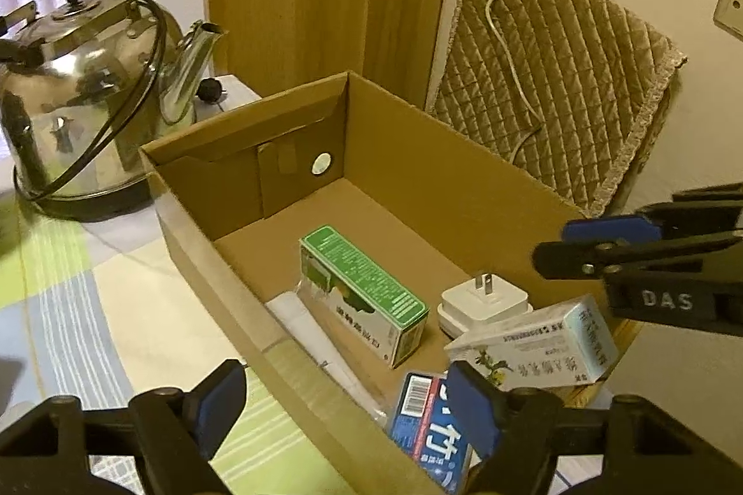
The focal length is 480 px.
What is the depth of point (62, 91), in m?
0.362
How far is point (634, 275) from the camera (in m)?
0.145
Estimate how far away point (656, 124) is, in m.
0.620
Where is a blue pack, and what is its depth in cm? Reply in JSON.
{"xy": [422, 429], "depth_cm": 27.1}
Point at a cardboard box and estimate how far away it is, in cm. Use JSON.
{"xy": [345, 279], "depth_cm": 35.2}
